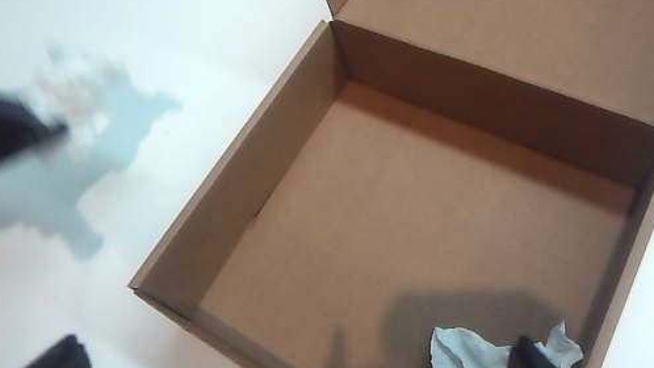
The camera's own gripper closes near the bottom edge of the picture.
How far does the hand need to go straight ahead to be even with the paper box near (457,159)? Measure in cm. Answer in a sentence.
It's 23.3 centimetres.
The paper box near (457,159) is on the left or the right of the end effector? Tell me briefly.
Right for the paper box near (457,159).
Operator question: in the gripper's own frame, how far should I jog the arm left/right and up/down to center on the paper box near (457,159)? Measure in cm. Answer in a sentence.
It's 6.5 centimetres right and 12.3 centimetres down.
